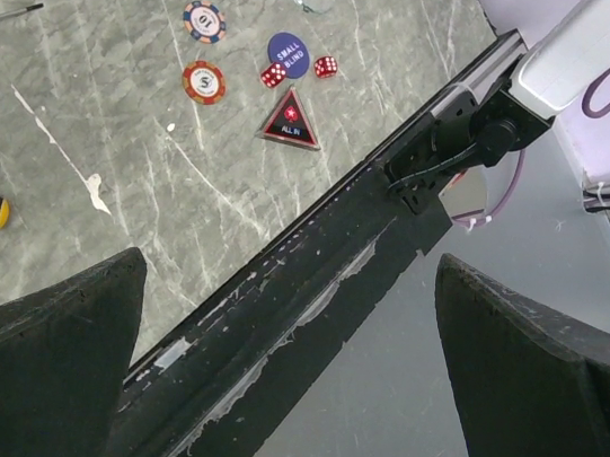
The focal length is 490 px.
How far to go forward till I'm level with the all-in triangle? 0.272 m
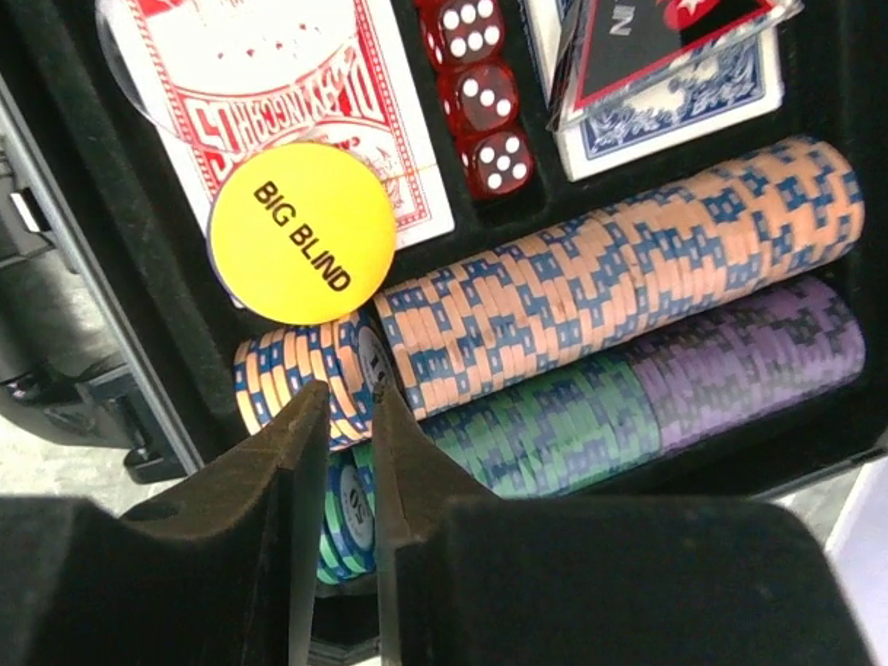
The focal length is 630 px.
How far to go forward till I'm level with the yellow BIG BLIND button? 0.042 m
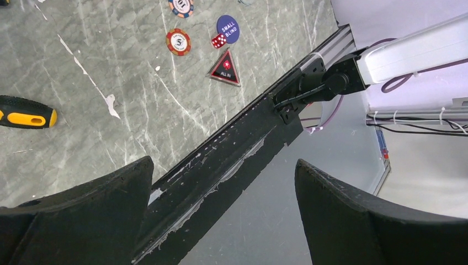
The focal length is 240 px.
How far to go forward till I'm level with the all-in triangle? 0.257 m
